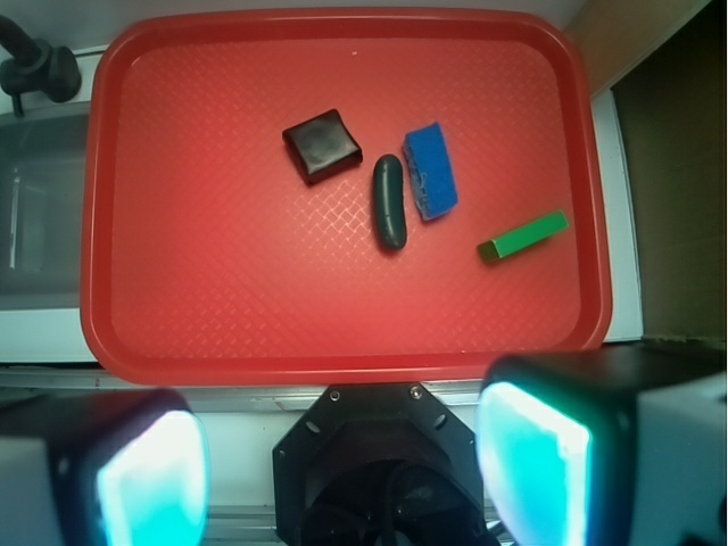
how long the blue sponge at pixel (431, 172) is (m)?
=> 0.07
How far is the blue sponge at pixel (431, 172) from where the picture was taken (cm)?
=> 29
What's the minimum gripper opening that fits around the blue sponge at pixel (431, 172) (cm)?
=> 3
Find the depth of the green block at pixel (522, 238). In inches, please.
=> 11
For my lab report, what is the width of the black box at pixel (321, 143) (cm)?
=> 5
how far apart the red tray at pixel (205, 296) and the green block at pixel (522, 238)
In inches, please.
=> 10
